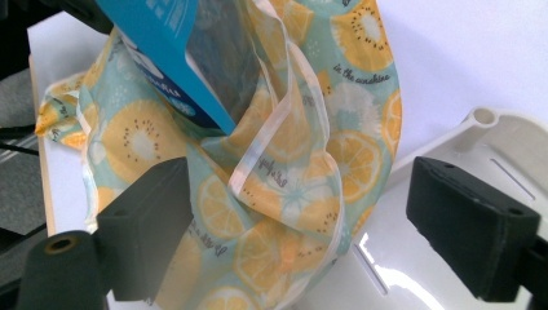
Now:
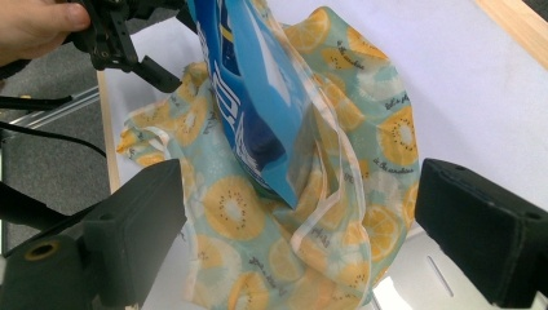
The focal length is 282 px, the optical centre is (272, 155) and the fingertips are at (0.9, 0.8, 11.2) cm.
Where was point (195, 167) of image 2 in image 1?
[100, 105]
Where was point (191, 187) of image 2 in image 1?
[94, 131]
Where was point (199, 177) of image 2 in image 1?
[102, 114]
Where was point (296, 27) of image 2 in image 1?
out of view
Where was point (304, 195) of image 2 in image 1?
[244, 118]
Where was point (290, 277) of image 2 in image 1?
[232, 231]
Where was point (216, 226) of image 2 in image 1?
[122, 173]
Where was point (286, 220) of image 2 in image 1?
[222, 155]
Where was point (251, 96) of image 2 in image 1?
out of view
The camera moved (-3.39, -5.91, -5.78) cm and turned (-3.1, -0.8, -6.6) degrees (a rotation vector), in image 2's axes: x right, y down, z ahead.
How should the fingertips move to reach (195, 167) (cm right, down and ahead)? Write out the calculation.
Match in image 1: (100, 105)
Lens distortion: small
Without the rotation = (100, 105) rotated by (3.1, 0.8, 6.6) degrees = (111, 70)
Shift in y = 70 − 167 = -97 px
Pixels from centre = 70 − 155 = -85 px
Depth = (focal length × move down − pixels from centre × move ahead) / shift = (282 × (-5.91) − (-85) × (-5.78)) / (-97) = (-1666.62 − 491.3) / (-97) = -2157.92 / (-97) = 22.2 cm
Right of the camera = (x − centre x) × depth / focal length = (195 − 272) × 22.2 / 282 = -6.1 cm
Down from the camera = (y − centre y) × depth / focal length = (167 − 155) × 22.2 / 282 = 0.9 cm
From the fingertips = (right, down, depth) − fingertips = (-6.1, 0.9, 22.2) − (0.9, 0.8, 11.2) = (-7.0, 0.1, 11.0) cm
Between the fingers? no
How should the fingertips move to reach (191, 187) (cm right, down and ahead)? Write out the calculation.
Match in image 1: (94, 131)
Lens distortion: small
Without the rotation = (94, 131) rotated by (3.1, 0.8, 6.6) degrees = (103, 96)
Shift in y = 96 − 187 = -91 px
Pixels from centre = 96 − 155 = -59 px
Depth = (focal length × move down − pixels from centre × move ahead) / shift = (282 × (-5.91) − (-59) × (-5.78)) / (-91) = (-1666.62 − 341.02) / (-91) = -2007.64 / (-91) = 22.1 cm
Right of the camera = (x − centre x) × depth / focal length = (191 − 272) × 22.1 / 282 = -6.3 cm
Down from the camera = (y − centre y) × depth / focal length = (187 − 155) × 22.1 / 282 = 2.5 cm
From the fingertips = (right, down, depth) − fingertips = (-6.3, 2.5, 22.1) − (0.9, 0.8, 11.2) = (-7.2, 1.7, 10.9) cm
Between the fingers? no
